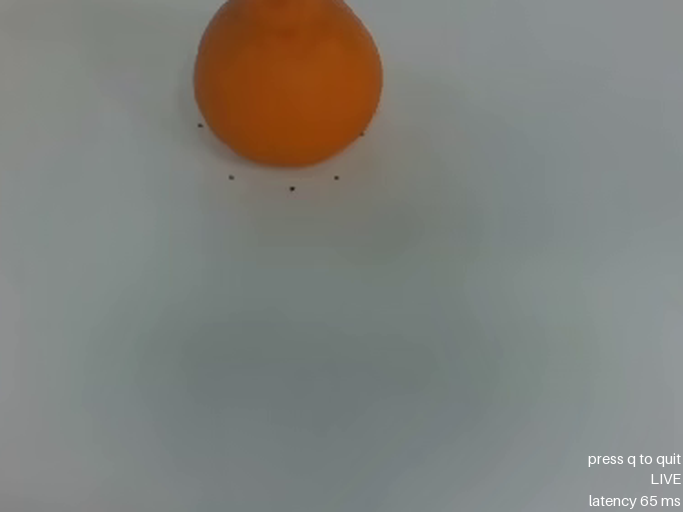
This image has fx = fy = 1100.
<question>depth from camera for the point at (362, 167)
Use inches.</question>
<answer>20.3</answer>
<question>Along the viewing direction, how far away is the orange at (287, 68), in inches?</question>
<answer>15.9</answer>
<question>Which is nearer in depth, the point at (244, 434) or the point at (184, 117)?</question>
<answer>point at (244, 434)</answer>
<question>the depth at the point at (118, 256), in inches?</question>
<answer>18.9</answer>
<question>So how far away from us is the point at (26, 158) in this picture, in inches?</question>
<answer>20.3</answer>
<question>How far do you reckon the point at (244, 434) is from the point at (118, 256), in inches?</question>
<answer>4.2</answer>
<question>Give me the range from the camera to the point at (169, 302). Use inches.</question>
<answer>18.3</answer>
